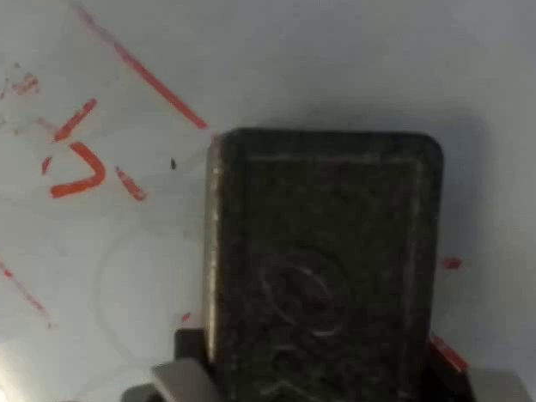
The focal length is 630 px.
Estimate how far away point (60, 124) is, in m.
0.181
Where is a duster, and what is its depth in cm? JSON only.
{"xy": [325, 223], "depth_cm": 13.5}
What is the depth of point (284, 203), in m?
0.134
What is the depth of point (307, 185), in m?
0.134
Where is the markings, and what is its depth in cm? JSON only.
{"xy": [97, 171], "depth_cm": 18.1}
